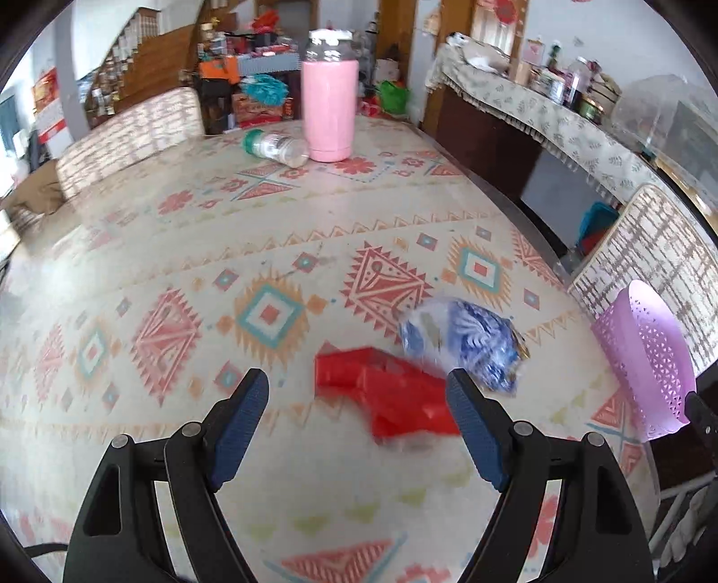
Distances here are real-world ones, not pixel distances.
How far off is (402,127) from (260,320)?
461 millimetres

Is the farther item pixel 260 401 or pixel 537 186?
pixel 537 186

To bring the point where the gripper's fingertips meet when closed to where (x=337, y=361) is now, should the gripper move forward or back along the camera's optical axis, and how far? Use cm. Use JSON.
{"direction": "forward", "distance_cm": 3.1}

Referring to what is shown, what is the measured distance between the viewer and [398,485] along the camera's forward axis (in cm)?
13.3

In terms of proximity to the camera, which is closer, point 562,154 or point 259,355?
point 259,355

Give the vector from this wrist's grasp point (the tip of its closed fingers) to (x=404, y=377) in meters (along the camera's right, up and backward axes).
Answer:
(0.027, -0.011, -0.024)

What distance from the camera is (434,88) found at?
3.972ft

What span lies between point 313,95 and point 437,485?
39.1 cm

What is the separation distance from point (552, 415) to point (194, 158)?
58.0 cm

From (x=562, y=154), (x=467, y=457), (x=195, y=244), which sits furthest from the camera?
(x=562, y=154)

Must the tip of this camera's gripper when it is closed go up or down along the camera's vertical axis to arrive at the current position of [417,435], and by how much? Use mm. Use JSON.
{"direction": "down", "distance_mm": 49}

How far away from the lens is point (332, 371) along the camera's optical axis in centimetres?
15.8

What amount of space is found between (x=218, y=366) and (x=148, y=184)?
374mm

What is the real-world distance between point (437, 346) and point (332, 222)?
16.4 cm

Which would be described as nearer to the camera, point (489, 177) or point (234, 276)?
point (234, 276)

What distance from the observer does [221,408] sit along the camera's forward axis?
3.14 inches

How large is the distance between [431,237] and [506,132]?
1302 mm

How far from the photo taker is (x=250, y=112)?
1837 millimetres

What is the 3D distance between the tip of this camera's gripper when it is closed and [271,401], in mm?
69

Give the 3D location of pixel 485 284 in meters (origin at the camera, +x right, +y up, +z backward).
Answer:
(0.112, 0.012, -0.226)

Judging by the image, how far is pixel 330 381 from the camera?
6.18 inches

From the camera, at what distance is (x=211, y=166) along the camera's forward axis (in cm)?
34.5

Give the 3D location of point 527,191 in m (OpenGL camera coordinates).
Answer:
(1.099, 0.698, -1.455)

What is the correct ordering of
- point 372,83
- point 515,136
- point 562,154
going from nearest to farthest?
point 562,154 → point 515,136 → point 372,83

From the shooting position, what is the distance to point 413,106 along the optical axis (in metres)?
2.293

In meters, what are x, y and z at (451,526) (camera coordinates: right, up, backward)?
(0.055, -0.135, -0.115)

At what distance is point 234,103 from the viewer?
1.739m
